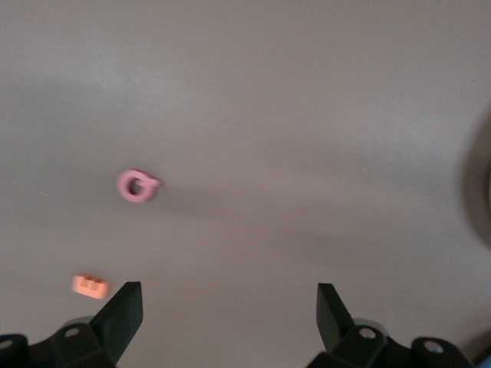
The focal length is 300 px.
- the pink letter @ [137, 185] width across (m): 0.04
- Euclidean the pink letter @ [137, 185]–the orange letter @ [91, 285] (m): 0.12
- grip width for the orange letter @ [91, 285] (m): 0.02
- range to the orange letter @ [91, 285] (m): 0.32
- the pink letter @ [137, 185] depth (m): 0.30
